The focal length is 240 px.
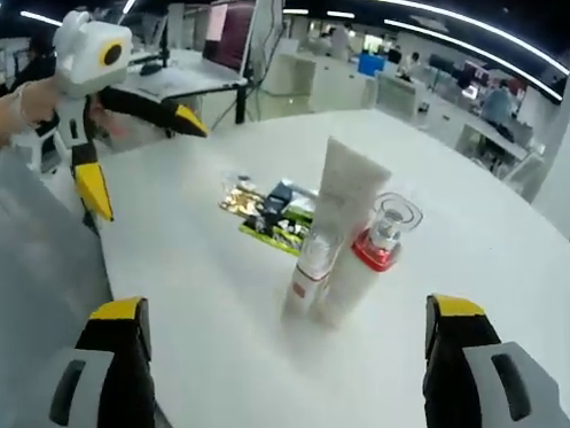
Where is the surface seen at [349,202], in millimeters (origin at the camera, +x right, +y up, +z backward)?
(54, 9, -199)

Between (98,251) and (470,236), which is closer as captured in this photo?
(98,251)

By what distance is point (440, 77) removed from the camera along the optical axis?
343.5cm

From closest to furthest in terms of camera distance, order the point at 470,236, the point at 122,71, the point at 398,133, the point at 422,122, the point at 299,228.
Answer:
1. the point at 122,71
2. the point at 299,228
3. the point at 470,236
4. the point at 398,133
5. the point at 422,122

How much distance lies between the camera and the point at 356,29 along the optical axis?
3.799 meters

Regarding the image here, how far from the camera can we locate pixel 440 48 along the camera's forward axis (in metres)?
3.195

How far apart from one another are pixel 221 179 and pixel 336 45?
14.308 ft

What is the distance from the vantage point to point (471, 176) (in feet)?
2.228

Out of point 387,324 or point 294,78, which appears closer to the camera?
point 387,324

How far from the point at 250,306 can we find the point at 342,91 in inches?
108.48

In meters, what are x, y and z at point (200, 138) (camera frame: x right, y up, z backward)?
(-0.219, 0.192, -0.578)

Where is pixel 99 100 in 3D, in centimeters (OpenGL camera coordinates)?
(-19.7, 11.4, -17.9)

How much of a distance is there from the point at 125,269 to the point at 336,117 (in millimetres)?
835

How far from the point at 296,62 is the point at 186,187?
11.431ft

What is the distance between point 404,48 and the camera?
379.3cm

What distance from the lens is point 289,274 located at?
12.43 inches

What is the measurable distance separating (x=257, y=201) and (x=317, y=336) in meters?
0.247

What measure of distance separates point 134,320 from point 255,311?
203mm

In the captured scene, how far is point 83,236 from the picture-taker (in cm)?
26.5

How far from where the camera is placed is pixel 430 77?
3647 mm

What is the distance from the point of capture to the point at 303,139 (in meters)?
0.644

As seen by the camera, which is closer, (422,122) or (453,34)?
(422,122)

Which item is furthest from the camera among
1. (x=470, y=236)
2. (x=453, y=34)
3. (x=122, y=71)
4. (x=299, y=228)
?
(x=453, y=34)
